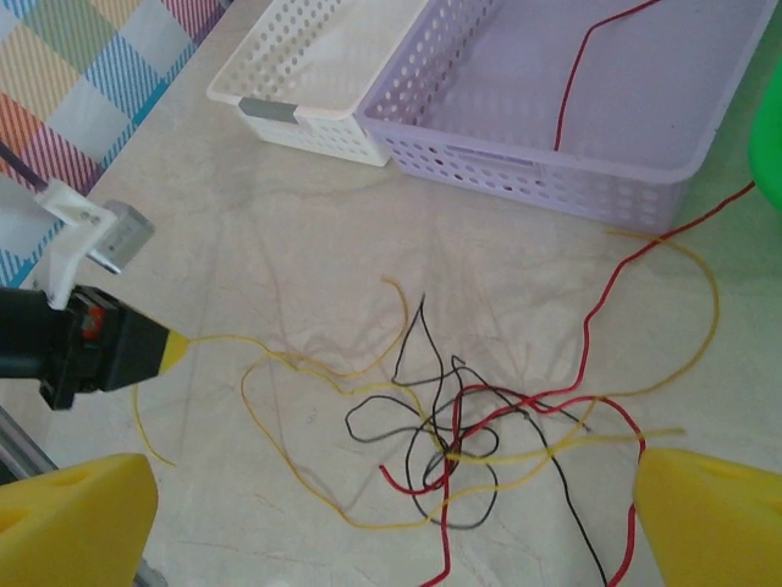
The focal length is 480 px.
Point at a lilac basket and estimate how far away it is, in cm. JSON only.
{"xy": [462, 104], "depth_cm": 46.5}
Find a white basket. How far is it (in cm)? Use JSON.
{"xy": [299, 73], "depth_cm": 58.3}
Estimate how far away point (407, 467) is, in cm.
33.8
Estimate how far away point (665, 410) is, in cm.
29.3
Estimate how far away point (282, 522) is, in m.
0.35
